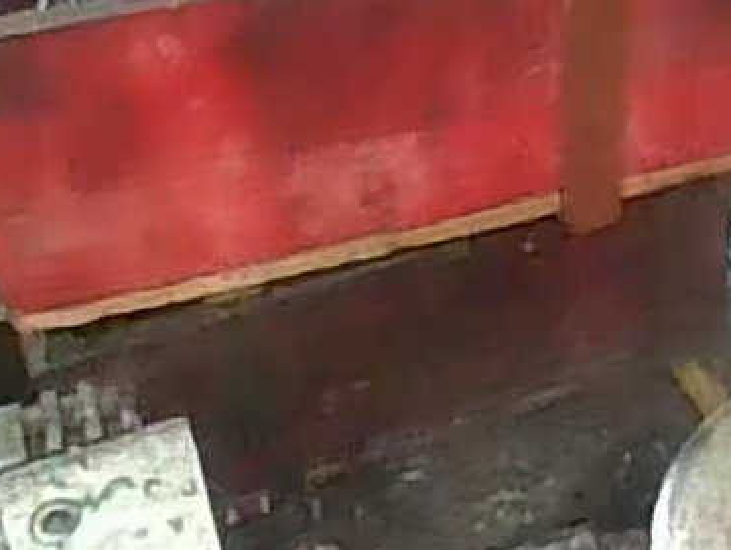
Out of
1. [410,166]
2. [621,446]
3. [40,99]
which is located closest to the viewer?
[40,99]

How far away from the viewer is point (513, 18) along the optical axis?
0.575 meters

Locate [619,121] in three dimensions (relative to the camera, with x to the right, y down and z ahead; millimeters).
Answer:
(113, -68, 617)

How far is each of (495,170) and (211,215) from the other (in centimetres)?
12.6

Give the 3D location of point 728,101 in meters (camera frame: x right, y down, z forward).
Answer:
(0.163, -0.078, 0.622)

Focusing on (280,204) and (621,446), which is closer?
(280,204)

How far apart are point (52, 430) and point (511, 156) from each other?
22.7cm

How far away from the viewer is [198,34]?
54.7 centimetres

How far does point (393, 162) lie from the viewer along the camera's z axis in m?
0.611

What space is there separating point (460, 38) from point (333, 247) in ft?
0.381

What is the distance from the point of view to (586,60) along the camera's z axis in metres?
0.594

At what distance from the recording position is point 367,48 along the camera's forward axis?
568 mm

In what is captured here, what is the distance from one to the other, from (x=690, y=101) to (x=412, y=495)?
0.269 meters

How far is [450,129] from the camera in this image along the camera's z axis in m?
0.606

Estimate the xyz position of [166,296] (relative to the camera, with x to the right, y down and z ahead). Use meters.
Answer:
(-0.087, 0.009, 0.634)

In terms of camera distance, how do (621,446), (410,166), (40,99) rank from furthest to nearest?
(621,446)
(410,166)
(40,99)

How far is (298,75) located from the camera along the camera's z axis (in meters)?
0.568

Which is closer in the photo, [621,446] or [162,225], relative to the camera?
[162,225]

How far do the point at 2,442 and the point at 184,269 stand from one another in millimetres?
102

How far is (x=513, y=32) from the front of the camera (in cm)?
58.0

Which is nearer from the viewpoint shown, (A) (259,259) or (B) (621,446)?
(A) (259,259)

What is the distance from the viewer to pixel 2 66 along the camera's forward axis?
0.544 m

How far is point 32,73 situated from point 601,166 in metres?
0.249
